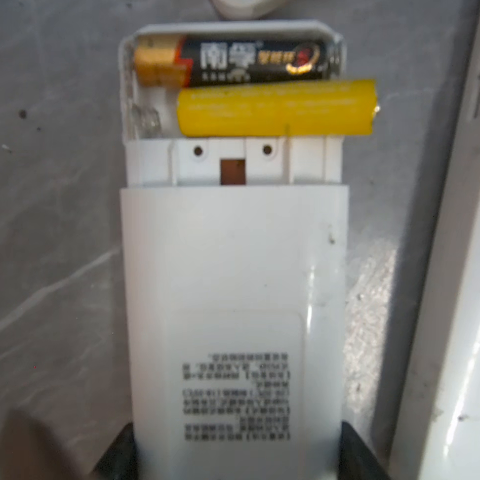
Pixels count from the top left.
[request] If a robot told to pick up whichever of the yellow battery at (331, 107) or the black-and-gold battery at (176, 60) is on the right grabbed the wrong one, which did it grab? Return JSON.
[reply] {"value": "the black-and-gold battery"}
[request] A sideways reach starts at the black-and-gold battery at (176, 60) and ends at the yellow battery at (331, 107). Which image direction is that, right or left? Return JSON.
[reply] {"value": "right"}
